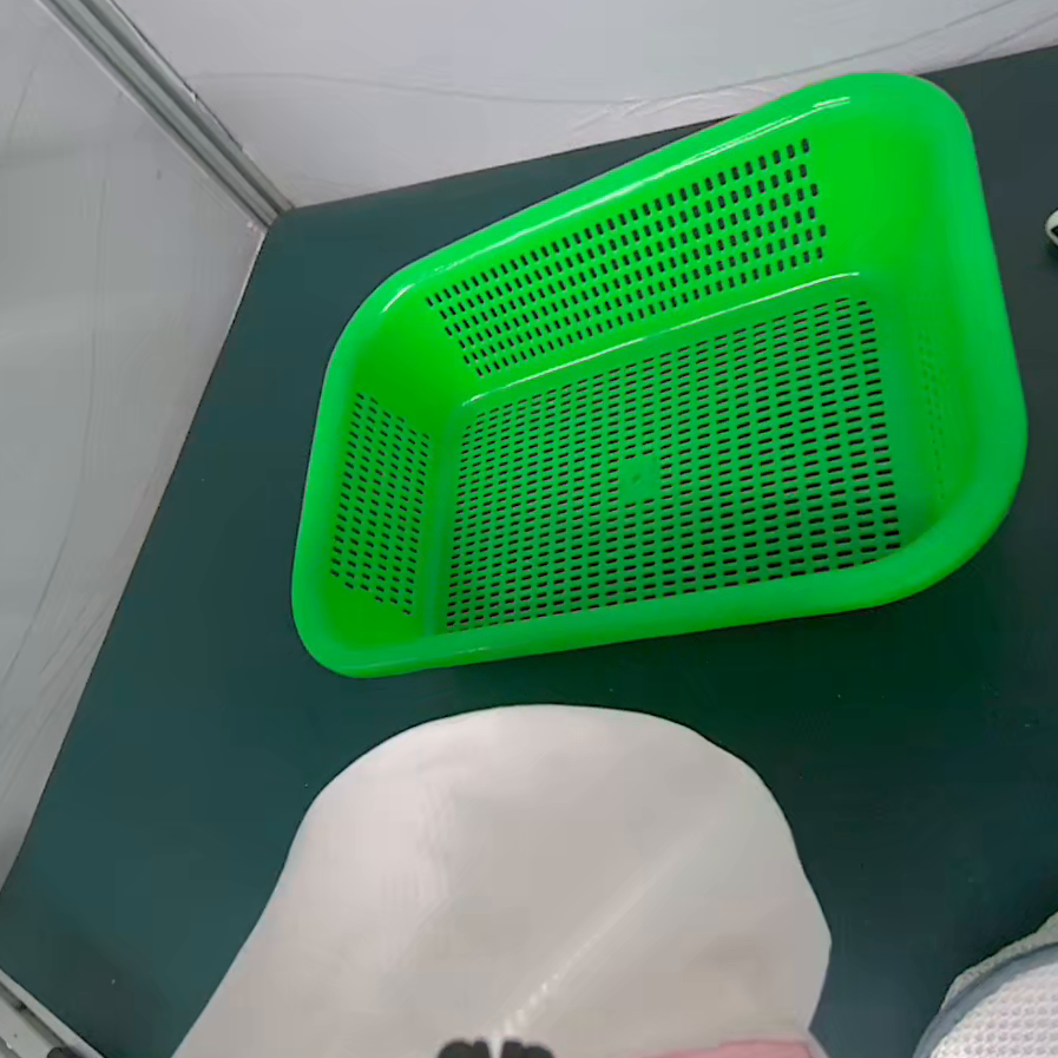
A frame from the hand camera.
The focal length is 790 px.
Prompt: How long is the green perforated basket, measured along its longest visible side? [centimetres] Just the number.
Response: 37.3

Prompt: the depth at the green perforated basket? [centimetres] Just the number.
Response: 50.1

